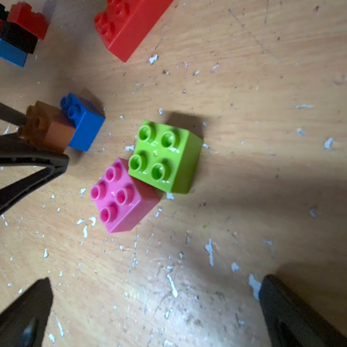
Left or right: which way must the jaws travel to line up with the pink brick at pixel (121,198)? Answer: left
am i left of the long red brick at pixel (136,10)
(yes/no) Answer: No.
What's the straight-line gap from fingertip to the green brick at pixel (164,155) in centimetres? Just the number. Answer: 5.9
I need the approach-axis distance from the fingertips to the pink brick at pixel (121,198). Report lengths in centimetres. Just the number. Answer: 4.3
If we only count the gripper's forward direction, how far is the long red brick at pixel (136,10) from the fingertips in centimetres? Just the number. Answer: 11.4
